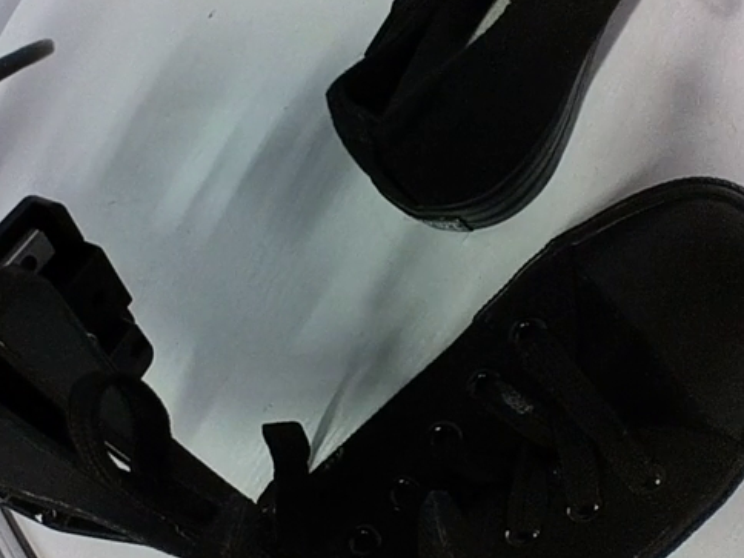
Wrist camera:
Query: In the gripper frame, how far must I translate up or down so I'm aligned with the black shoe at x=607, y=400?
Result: 1.0 centimeters up.
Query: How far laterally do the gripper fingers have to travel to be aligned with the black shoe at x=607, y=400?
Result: 5.8 centimeters right.
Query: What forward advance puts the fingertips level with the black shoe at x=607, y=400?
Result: 1.8 centimeters.
